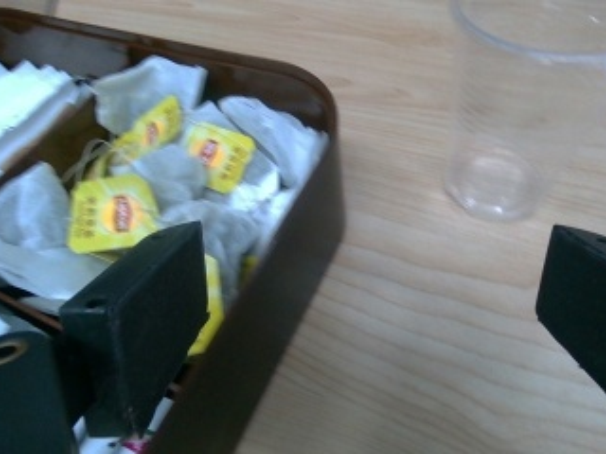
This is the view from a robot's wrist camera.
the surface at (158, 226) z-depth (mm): 151
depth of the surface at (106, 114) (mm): 201
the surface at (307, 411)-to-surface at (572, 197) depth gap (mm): 34
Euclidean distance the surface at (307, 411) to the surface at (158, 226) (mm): 88
